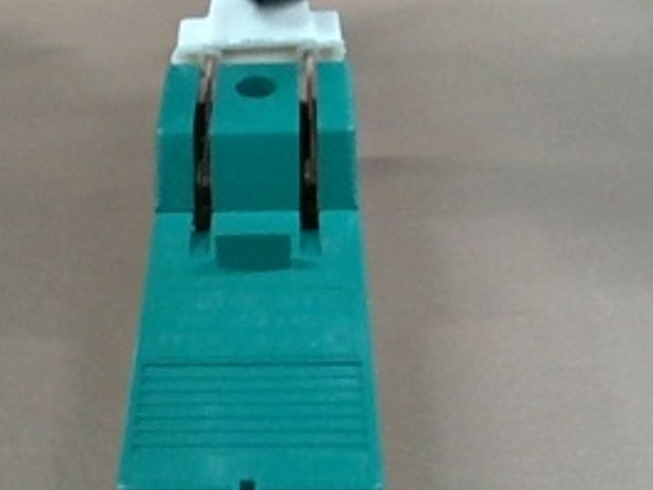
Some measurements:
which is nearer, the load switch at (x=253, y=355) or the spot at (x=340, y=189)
the load switch at (x=253, y=355)
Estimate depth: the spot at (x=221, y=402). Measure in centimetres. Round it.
16cm
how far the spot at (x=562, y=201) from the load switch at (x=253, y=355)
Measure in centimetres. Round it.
12cm
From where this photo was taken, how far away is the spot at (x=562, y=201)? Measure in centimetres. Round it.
25cm
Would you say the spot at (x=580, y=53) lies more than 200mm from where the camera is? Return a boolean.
true
